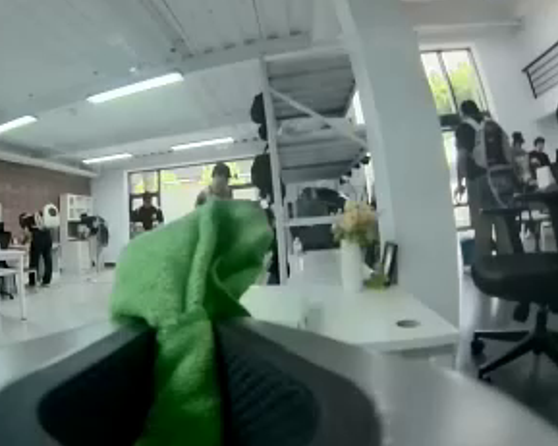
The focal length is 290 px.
Which is closer to the camera if you compare point column 12, row 43 and point column 261, row 238? point column 261, row 238
Give me the range from the camera to the cloth seen at column 184, row 344. I need it in feet. 0.3
Depth-wise, which is further back, point column 188, row 136 or point column 263, row 167? point column 188, row 136
